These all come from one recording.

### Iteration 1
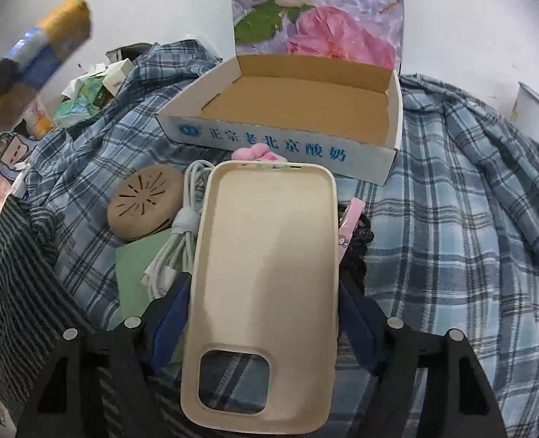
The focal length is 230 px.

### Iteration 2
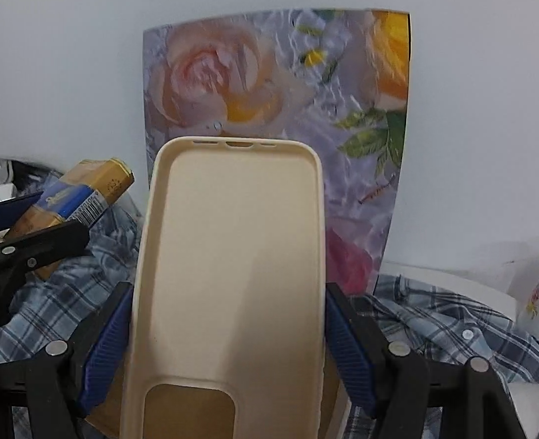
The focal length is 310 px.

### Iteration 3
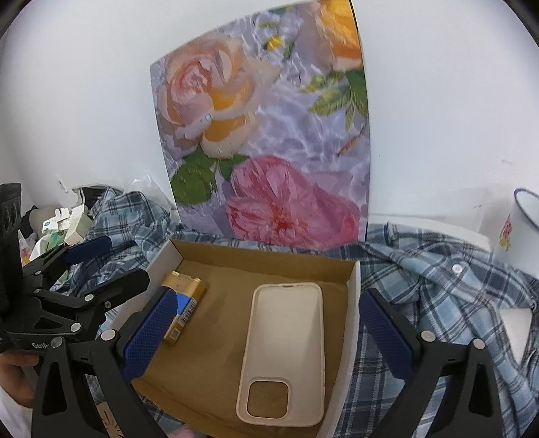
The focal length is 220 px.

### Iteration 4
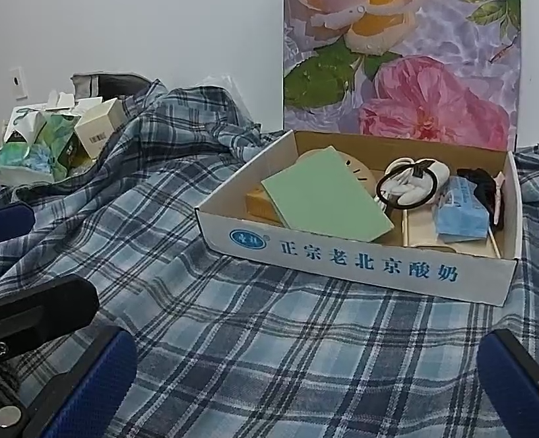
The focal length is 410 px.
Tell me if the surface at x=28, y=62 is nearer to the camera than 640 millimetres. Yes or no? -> no
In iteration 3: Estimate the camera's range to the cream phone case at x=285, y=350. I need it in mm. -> It's 171 millimetres away.
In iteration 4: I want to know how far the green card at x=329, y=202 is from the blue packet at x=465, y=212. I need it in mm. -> Around 105 millimetres.
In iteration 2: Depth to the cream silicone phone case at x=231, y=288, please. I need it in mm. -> The depth is 110 millimetres.
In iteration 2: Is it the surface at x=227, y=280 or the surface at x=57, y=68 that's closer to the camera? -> The nearer one is the surface at x=227, y=280.
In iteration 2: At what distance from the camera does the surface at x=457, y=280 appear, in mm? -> Estimated at 345 millimetres.
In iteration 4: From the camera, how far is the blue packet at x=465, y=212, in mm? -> That's 275 millimetres.
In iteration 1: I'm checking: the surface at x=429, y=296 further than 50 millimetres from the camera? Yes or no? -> yes
